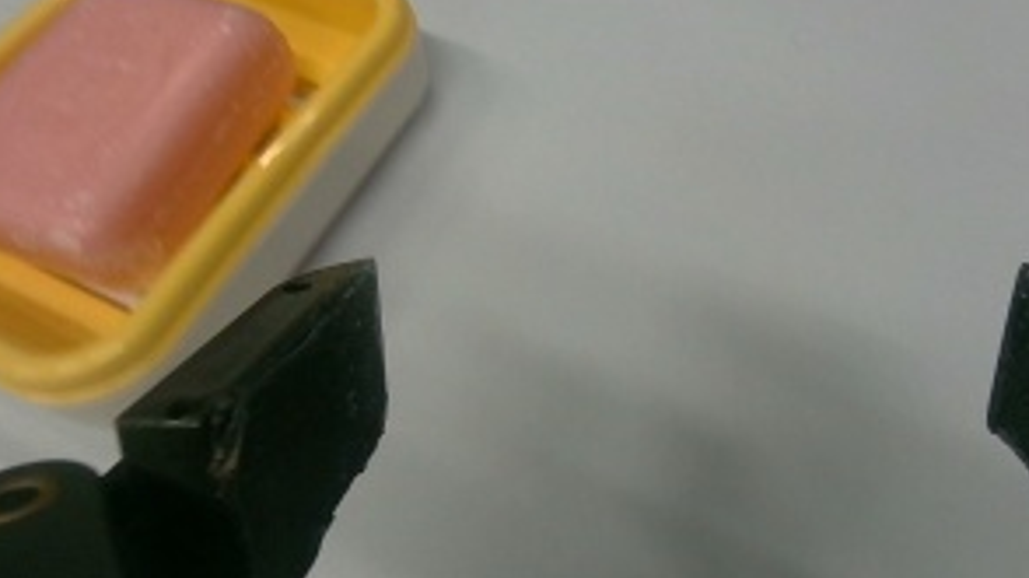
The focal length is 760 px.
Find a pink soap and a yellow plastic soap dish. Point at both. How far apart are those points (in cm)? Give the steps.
Pink soap: pixel (78, 173), depth: about 16.3 cm
Yellow plastic soap dish: pixel (250, 243), depth: about 16.7 cm
Offset across the image: about 3.9 cm
Depth offset = 16.7 - 16.3 = 0.4 cm
Straight-line distance = sqrt(offset across the image^2 + depth offset^2) = sqrt(3.9^2 + 0.4^2) = 3.9 cm
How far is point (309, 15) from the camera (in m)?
0.22
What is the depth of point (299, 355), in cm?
7.5
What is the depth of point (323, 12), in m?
0.21
